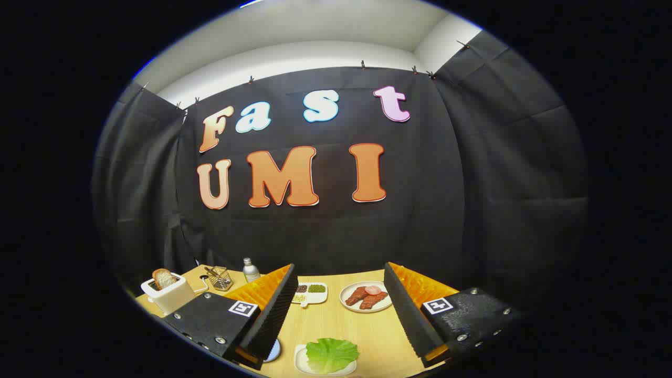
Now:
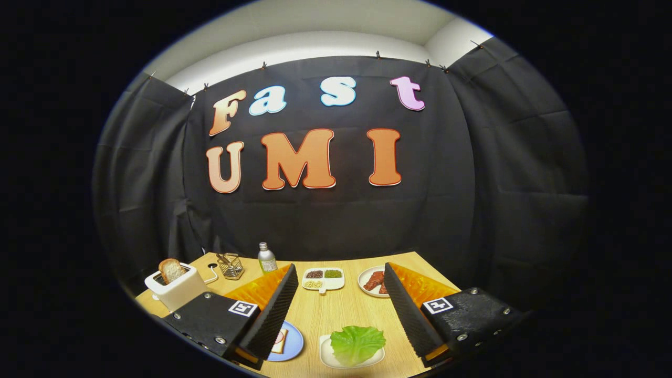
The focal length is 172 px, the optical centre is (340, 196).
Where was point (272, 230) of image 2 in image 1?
[259, 245]
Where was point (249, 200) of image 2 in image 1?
[237, 217]
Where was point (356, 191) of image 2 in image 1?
[339, 208]
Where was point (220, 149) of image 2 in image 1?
[209, 166]
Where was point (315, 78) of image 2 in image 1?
[298, 93]
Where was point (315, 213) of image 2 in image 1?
[300, 230]
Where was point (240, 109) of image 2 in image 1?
[227, 126]
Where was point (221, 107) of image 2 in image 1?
[210, 124]
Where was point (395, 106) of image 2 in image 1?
[378, 119]
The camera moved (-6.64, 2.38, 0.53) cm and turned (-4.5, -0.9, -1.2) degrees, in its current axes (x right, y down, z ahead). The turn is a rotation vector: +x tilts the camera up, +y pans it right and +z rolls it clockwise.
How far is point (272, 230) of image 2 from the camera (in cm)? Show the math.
Same point in image 1: (259, 245)
Lens distortion: too large to triangulate
Estimated depth ~ 83.5 cm
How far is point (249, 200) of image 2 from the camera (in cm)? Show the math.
Same point in image 1: (237, 217)
Lens distortion: too large to triangulate
Estimated depth ~ 82.9 cm
